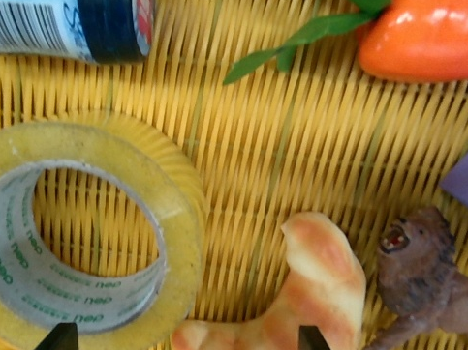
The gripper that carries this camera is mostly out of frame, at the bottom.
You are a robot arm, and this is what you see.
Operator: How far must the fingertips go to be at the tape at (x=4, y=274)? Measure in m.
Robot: 0.090 m.
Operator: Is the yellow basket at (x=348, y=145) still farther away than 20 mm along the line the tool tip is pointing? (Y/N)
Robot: Y.
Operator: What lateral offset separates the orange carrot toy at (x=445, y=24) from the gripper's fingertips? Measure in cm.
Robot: Right 9.4 cm.
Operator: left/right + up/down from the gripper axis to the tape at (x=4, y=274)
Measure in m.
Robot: Left 0.087 m; up 0.024 m.
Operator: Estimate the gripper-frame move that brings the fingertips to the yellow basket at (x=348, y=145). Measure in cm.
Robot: Right 7.6 cm; up 8.3 cm; forward 3.0 cm.
